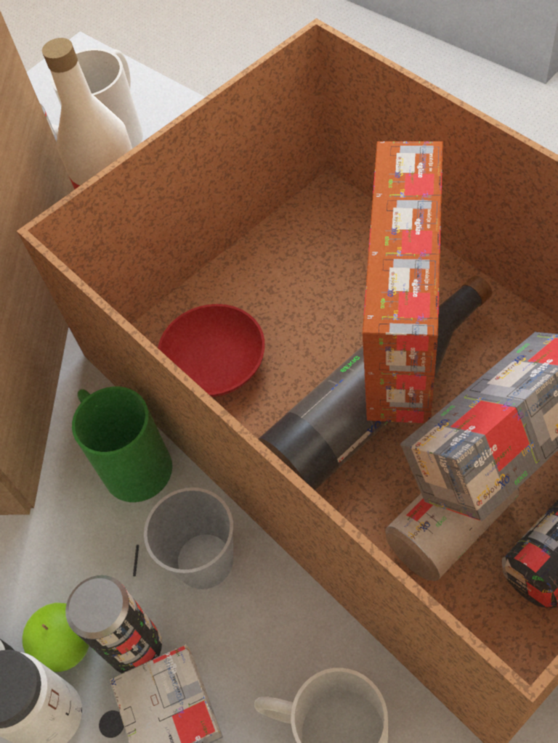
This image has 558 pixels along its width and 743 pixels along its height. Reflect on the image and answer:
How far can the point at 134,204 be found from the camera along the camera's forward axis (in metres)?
0.92

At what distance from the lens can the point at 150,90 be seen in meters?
1.25

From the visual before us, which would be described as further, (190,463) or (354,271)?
(354,271)

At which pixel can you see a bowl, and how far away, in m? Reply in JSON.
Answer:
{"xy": [215, 347], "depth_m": 0.997}

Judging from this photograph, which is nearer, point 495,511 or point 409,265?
point 409,265

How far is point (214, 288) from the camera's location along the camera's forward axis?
3.434 feet

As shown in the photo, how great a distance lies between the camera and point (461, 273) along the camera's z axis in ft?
3.35

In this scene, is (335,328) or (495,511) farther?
(335,328)

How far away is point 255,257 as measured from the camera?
1066mm

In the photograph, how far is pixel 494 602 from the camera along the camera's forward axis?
0.82 metres

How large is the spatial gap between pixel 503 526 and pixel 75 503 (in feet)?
1.43

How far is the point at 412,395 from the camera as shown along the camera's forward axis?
0.80 m

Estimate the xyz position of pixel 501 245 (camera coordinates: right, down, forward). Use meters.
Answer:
(0.242, -0.137, 0.956)

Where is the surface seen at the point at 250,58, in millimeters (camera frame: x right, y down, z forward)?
(-82, -895, 2513)

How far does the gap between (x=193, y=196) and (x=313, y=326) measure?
198 mm

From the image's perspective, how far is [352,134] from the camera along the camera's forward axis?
1.03 metres

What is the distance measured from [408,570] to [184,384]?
0.970 ft

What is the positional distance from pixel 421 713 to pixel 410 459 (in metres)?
0.23
